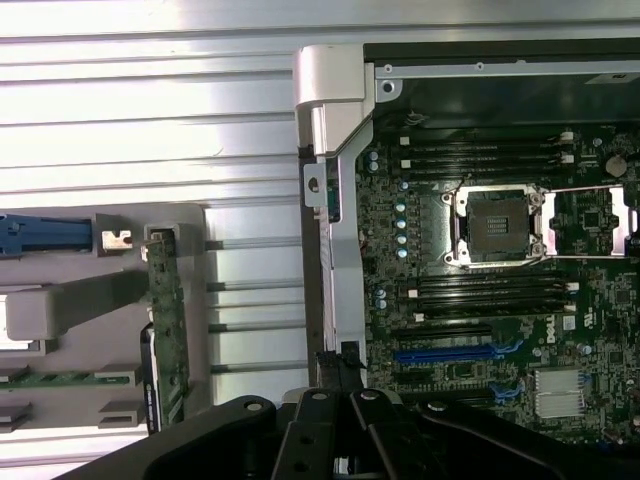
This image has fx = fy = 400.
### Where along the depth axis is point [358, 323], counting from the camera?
Around 21.1 cm

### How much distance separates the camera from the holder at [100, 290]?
Around 29.9 cm

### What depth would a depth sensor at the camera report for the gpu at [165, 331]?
Around 30.9 cm

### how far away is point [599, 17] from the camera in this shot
Around 36.8 cm

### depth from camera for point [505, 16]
Around 37.0 cm

